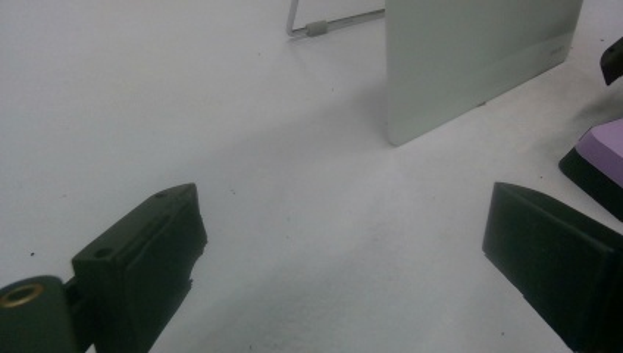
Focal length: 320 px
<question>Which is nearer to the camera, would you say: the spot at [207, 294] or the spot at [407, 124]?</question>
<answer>spot at [207, 294]</answer>
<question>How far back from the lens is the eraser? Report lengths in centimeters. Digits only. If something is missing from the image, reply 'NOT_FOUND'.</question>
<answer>16.5</answer>
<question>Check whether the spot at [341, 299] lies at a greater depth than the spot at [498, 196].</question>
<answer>yes</answer>
